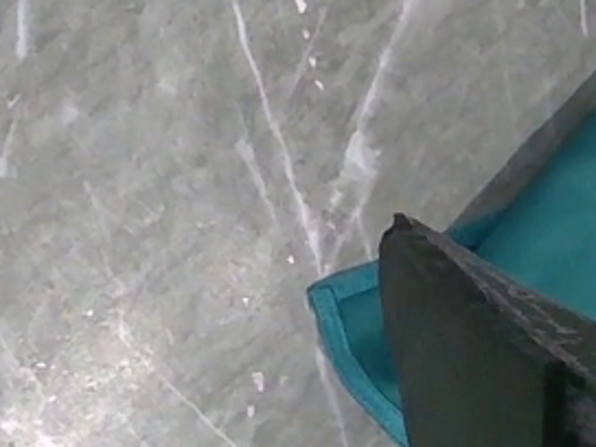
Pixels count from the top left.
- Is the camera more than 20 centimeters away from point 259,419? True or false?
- True.
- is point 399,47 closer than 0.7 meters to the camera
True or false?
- True.
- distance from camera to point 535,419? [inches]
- The distance between the lens and point 535,419 is 3.7 inches.
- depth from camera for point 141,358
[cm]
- The distance from the camera to point 141,358 is 36.2 centimeters.
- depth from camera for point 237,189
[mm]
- In camera coordinates, point 237,189 has a depth of 354 millimeters.
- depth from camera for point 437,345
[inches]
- The depth of point 437,345 is 4.9 inches.
